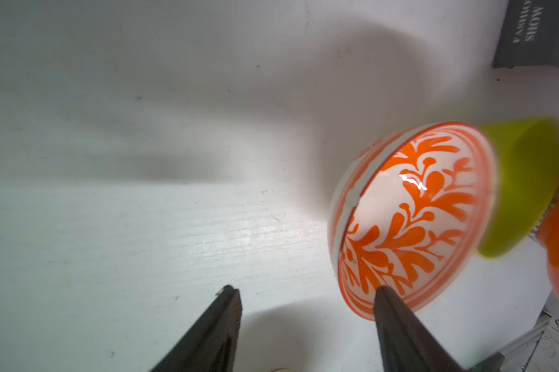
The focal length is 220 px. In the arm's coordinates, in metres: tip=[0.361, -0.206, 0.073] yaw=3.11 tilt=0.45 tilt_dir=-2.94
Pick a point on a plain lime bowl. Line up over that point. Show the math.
Plain lime bowl: at (529, 142)
Going straight down, the gripper lands at: (269, 218)
Gap right in the picture: about 0.207 m
Gap up in the picture: about 0.037 m
Picture right, in the arm's axes = (cos(yaw), sin(yaw)) = (cos(3.11), sin(3.11)) = (-1.000, 0.032)
Picture up, in the arm's axes = (-sin(yaw), cos(yaw)) = (-0.032, -1.000)
Move = gap right * picture right + gap up * picture up = 0.207 * (-1.000, 0.032) + 0.037 * (-0.032, -1.000) = (-0.208, -0.030) m
Target = tip + move = (0.361, -0.206) + (-0.208, -0.030) = (0.153, -0.236) m
Distance to move = sqrt((-0.208)^2 + (-0.030)^2) = 0.210 m
Lined up to begin with (within 0.02 m)? 0.210 >= 0.02, so no
